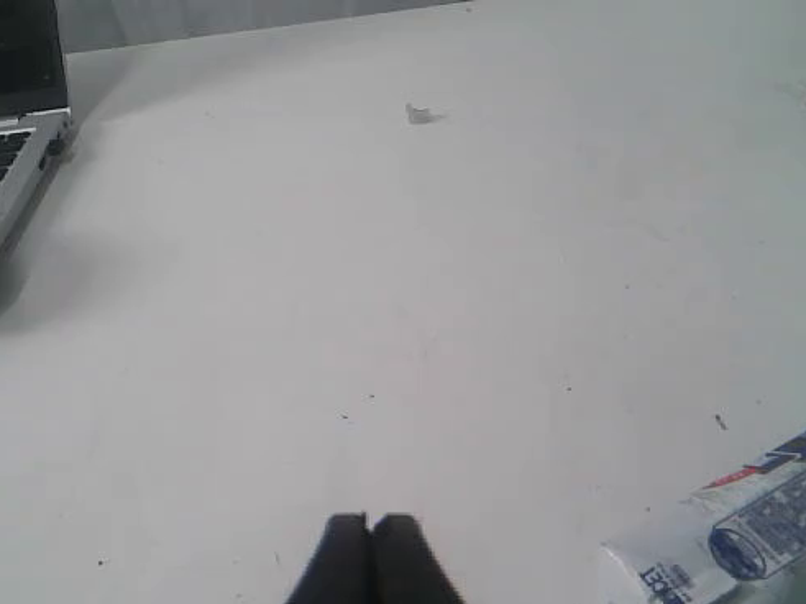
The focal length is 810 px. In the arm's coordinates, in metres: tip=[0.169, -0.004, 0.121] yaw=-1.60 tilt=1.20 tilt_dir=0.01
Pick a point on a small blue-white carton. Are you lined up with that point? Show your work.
Small blue-white carton: at (747, 593)
Spot straight below the gripper: below the image
Error right in the image ≈ 0.083 m
Error up in the image ≈ 0.036 m
Image right, in the arm's axes = (cos(yaw), sin(yaw)) = (cos(-1.60), sin(-1.60)) = (-0.029, -1.000)
Image up, in the arm's axes = (-sin(yaw), cos(yaw)) = (1.000, -0.029)
Move = error right × image right + error up × image up = 0.083 × (-0.029, -1.000) + 0.036 × (1.000, -0.029) = (0.034, -0.084) m
New position = tip + move = (0.169, -0.004) + (0.034, -0.084) = (0.203, -0.088) m
Distance to move = √(0.034² + (-0.084)²) = 0.091 m
Lined up (within 0.02 m)? 0.091 ≥ 0.02, so no
